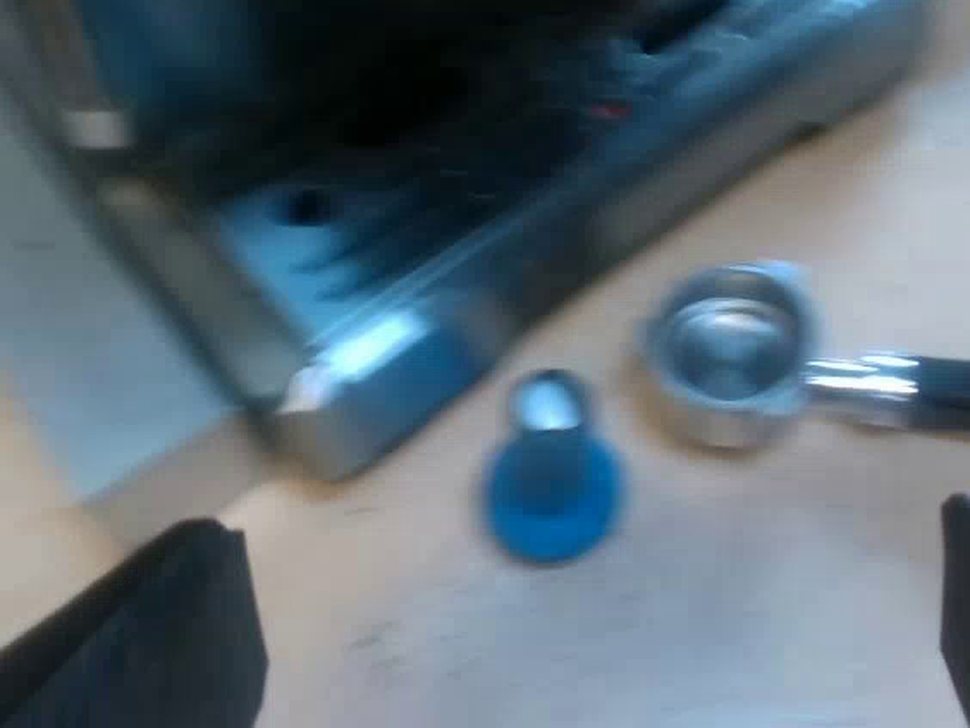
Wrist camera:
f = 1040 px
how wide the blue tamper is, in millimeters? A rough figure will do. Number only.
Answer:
45
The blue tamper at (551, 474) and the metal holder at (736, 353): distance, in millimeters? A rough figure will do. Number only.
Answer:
100
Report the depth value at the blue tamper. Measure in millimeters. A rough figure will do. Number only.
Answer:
315
